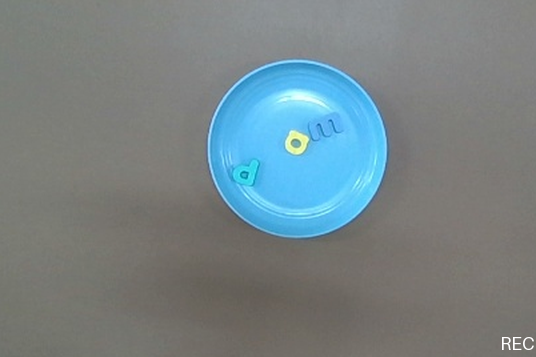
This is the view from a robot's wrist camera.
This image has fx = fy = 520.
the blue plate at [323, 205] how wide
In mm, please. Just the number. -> 199
